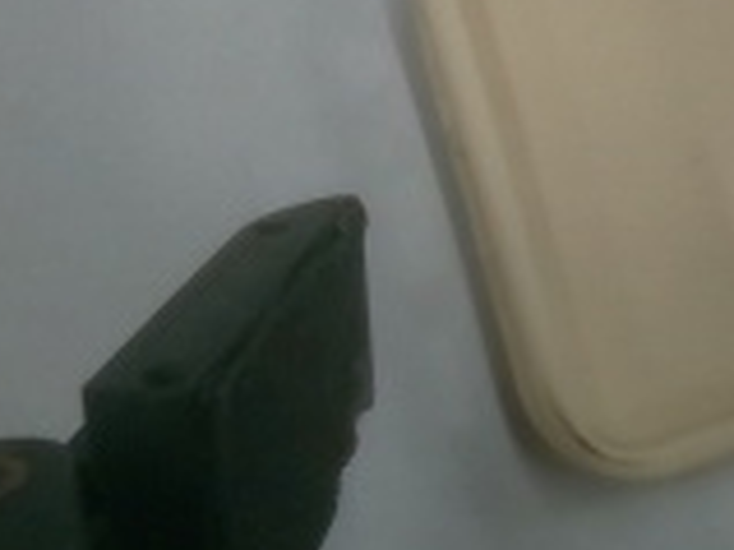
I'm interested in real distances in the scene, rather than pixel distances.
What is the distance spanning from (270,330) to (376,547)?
0.214 ft

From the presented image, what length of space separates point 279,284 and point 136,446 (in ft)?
0.060

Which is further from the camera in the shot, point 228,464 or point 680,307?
point 680,307

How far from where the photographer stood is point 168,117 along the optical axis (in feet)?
0.455

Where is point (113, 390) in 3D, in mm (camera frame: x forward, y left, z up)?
(71, 16, -7)

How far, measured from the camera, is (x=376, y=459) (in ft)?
0.445

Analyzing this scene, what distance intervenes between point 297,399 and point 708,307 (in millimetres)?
75

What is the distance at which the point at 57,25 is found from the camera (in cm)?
14.0

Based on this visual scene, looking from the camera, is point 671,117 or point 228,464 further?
point 671,117

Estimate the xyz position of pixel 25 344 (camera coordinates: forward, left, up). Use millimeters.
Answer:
(137, 40, -8)

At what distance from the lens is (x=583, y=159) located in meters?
0.138

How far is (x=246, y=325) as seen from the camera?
0.078 meters

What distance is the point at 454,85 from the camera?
13.8cm

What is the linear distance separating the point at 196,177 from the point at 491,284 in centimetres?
4.1

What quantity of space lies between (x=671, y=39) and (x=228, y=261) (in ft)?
0.264

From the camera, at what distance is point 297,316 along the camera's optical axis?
83mm

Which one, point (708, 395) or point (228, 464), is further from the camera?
point (708, 395)

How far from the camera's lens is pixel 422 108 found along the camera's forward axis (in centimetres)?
13.9

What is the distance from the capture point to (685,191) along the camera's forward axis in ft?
0.450

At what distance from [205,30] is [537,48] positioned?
4.5cm

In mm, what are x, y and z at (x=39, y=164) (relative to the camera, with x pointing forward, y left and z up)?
(138, 40, 14)
